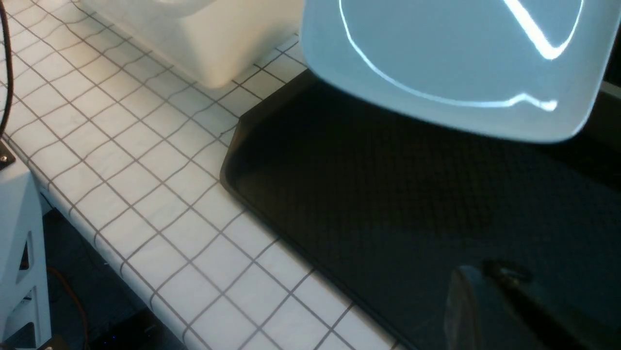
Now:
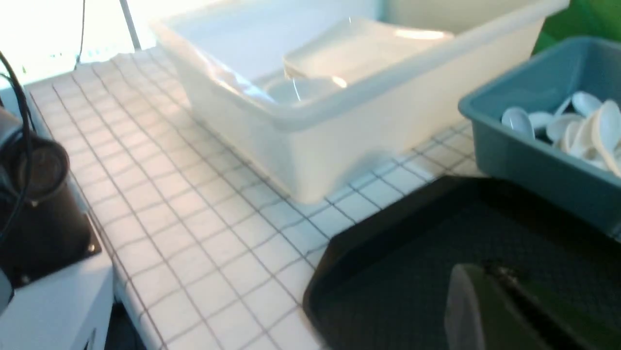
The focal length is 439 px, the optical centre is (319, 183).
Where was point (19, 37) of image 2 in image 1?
out of view
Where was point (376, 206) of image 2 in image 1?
[282, 81]
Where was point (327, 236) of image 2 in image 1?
[237, 116]
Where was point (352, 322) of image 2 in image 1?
[266, 188]
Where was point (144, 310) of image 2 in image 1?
[72, 206]
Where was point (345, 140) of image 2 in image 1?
[240, 18]
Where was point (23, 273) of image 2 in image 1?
out of view
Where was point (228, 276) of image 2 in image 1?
[147, 165]
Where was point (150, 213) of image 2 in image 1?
[55, 116]
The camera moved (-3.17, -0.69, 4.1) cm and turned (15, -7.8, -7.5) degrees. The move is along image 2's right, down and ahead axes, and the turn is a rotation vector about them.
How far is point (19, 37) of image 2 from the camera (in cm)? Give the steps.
In image 1: out of view, so can't triangulate
Depth ≈ 105.7 cm
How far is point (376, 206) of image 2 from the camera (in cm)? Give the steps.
In image 1: (282, 81)
Lens distortion: small
Corrected for the turn = (282, 81) rotated by (-15, 7.8, 7.5) degrees = (348, 198)
Disparity in x = 348 - 376 = -28 px
Pixels from centre = 348 - 319 = 29 px
Depth = (focal length × move right - pixels from centre × move ahead) / disparity = (439 × (-3.17) - 29 × 4.1) / (-28) = (-1391.63 - 118.9) / (-28) = -1510.53 / (-28) = 53.9 cm
